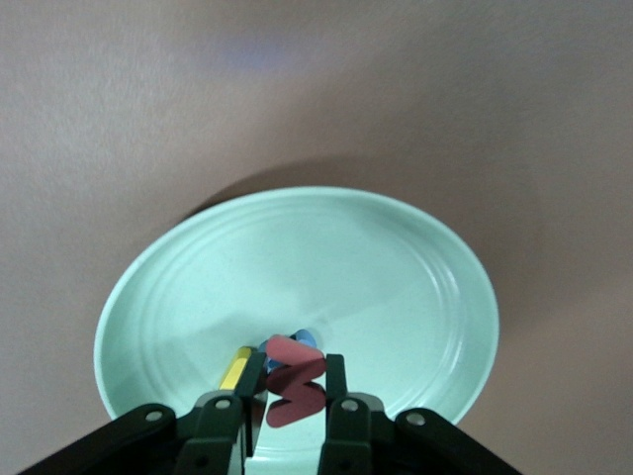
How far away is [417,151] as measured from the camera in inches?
6.98

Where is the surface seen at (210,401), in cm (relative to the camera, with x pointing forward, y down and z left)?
(11.8, 4.9, 3.4)

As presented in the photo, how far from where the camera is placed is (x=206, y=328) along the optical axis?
0.654ft

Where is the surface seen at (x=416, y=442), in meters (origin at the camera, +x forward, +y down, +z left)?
(0.101, 0.053, -0.026)

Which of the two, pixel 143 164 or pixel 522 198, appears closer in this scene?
pixel 143 164

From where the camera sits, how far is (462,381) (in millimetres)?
218

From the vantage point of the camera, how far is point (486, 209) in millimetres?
196

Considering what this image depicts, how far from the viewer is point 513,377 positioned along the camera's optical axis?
25.5cm

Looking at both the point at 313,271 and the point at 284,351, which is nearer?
the point at 284,351

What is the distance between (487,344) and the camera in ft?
0.66

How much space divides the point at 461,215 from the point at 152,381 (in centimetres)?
18.4

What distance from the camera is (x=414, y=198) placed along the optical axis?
0.19 metres

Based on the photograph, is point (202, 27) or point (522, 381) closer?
point (202, 27)

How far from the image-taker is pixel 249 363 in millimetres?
148

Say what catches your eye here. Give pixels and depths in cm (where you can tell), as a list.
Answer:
- blue letter (308,338)
- yellow letter (235,372)
- green plate (395,267): 19.5 cm

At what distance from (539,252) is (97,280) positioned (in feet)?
0.76

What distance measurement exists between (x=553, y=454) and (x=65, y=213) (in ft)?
1.22

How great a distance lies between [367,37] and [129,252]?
14.3cm
